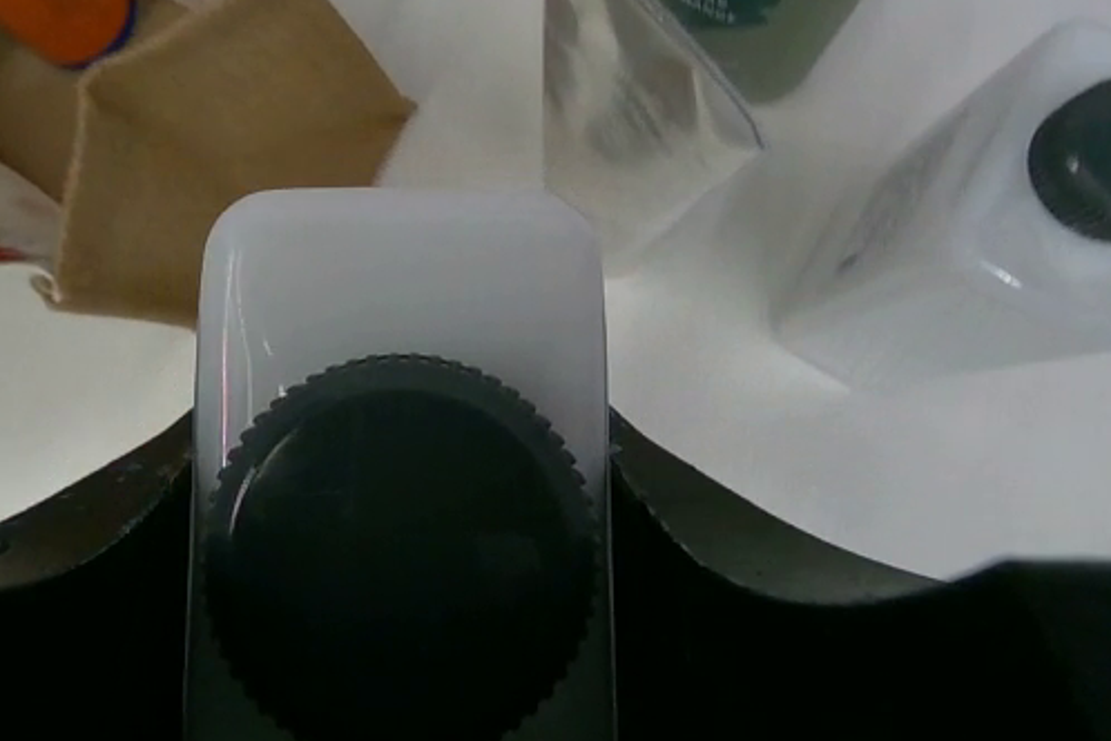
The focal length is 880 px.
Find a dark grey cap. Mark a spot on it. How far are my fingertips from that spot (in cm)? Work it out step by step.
Where the fingertips would meet: at (406, 374), depth ≈ 14.9 cm
Dark grey cap: at (402, 360), depth ≈ 8.1 cm
Forward = object depth - fingertip depth = 8.1 - 14.9 = -6.8 cm
Right of the fingertips ≈ 0.1 cm
Down from the fingertips ≈ -1.0 cm
Distance = sqrt(forward^2 + right^2 + down^2) = sqrt((-6.8)^2 + 0.1^2 + (-1.0)^2) = 6.9 cm
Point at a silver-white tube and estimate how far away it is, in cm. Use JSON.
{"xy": [619, 114], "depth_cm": 22.8}
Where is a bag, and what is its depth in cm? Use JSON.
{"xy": [228, 92], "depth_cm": 30.1}
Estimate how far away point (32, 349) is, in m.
0.40
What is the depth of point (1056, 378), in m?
0.34
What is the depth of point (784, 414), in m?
0.35
